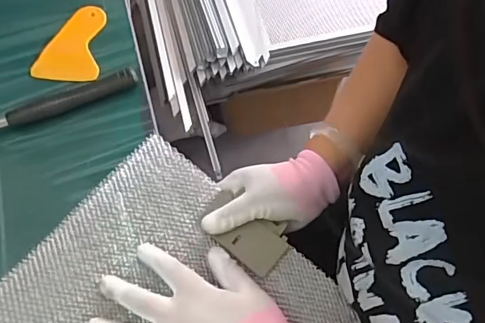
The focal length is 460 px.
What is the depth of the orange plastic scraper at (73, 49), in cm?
52.1
